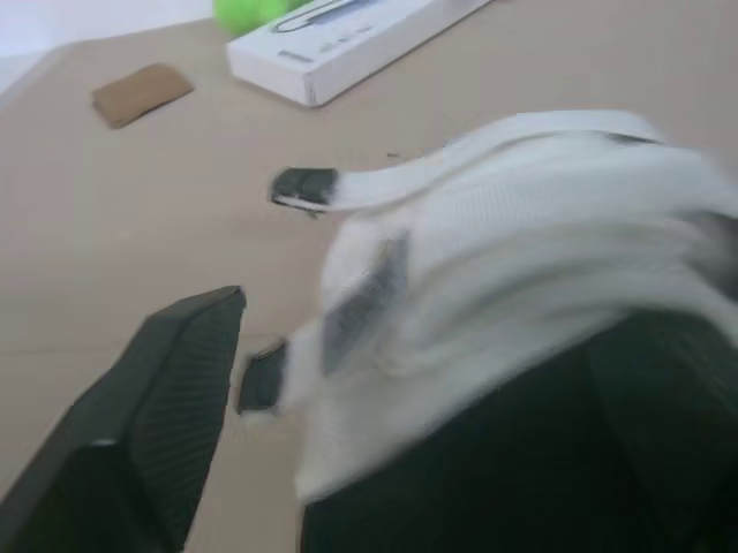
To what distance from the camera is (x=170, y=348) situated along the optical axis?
0.068m

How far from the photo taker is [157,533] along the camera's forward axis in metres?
0.062

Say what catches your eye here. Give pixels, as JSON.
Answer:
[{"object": "straps", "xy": [519, 230]}]

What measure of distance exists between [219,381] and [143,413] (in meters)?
0.023

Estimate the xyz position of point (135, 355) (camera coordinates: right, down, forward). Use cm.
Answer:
(-3.5, 1.2, 6.8)

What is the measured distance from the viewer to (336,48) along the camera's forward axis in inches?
12.97

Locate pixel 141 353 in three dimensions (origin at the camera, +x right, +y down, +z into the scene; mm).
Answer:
(-34, 11, 68)

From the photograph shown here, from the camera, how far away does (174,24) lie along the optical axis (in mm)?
540

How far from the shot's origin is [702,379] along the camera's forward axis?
66 mm

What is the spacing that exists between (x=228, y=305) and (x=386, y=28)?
1.042 ft

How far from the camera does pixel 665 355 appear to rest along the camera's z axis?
7.4 cm

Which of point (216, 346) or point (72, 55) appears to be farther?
point (72, 55)

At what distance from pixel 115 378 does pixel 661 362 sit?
0.277ft

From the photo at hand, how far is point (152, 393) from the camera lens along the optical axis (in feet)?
0.201

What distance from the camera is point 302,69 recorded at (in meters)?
0.312
